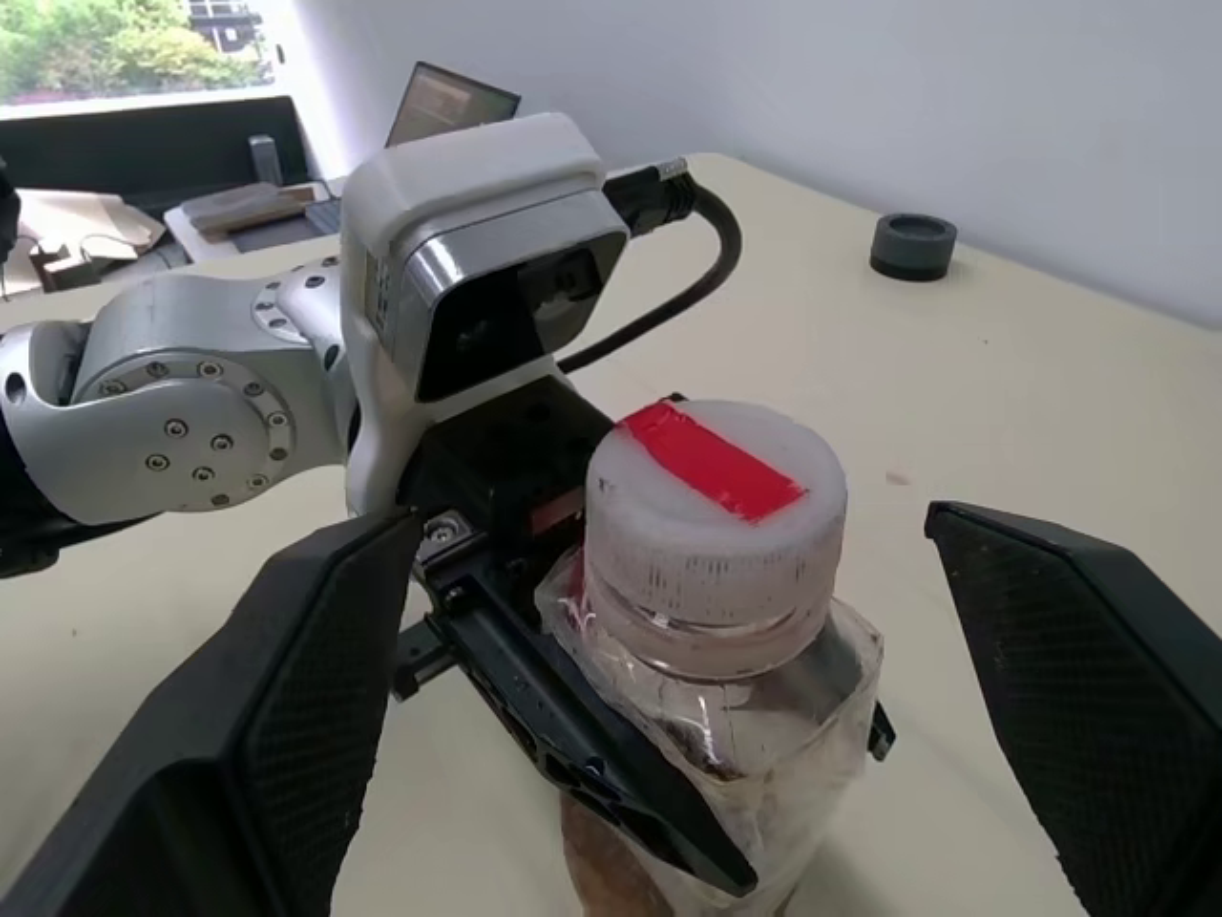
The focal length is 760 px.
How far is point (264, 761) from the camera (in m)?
0.060
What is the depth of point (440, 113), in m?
1.149
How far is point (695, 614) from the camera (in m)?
0.113
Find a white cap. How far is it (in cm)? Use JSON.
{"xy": [711, 593], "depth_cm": 11.0}
